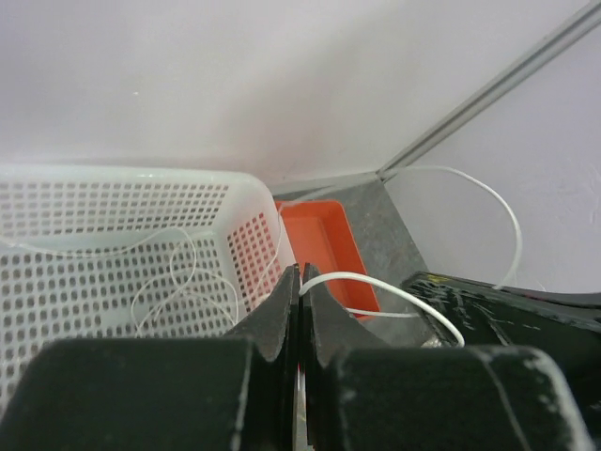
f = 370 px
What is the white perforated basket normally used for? It is normally used for holding and storing items.
Let me know the depth of the orange tray near (324, 244). 63.1 centimeters.
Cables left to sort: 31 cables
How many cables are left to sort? 31 cables
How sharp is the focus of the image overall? Somewhat soft and slightly blurry
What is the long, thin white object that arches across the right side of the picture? A white cable or cord
